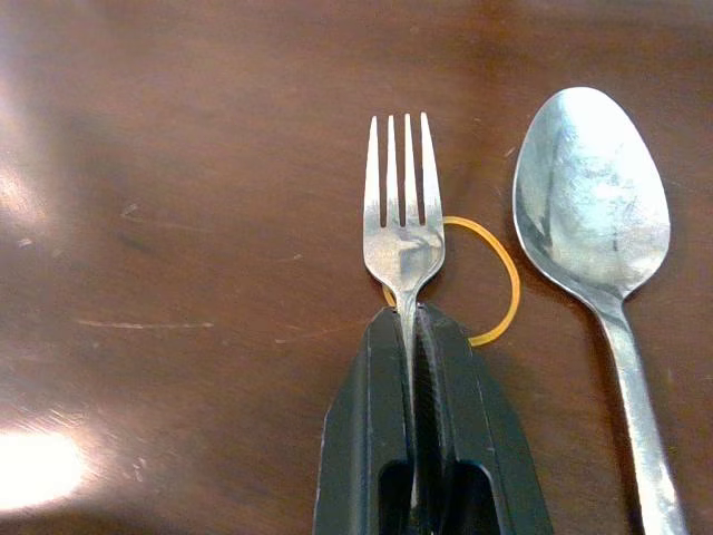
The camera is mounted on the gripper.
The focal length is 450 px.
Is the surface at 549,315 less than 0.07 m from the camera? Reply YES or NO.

NO

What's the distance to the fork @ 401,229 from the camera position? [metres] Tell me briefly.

Looks like 0.113 m.

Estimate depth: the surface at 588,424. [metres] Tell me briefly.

Somewhere near 0.102 m.

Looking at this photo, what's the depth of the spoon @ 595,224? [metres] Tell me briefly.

Close to 0.119 m.

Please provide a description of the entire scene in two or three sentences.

A metal fork is positioned between the dark jaws of a gripper above a glossy brown surface. A metal spoon lies to the right, and a yellow rubber band rests partly beneath the fork and gripper. Light reflects off the scratched surface on the left.

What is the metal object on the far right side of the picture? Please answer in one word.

Spoon

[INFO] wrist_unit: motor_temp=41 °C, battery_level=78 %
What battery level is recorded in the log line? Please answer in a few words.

78 %

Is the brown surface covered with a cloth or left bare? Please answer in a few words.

Left bare, without a cloth

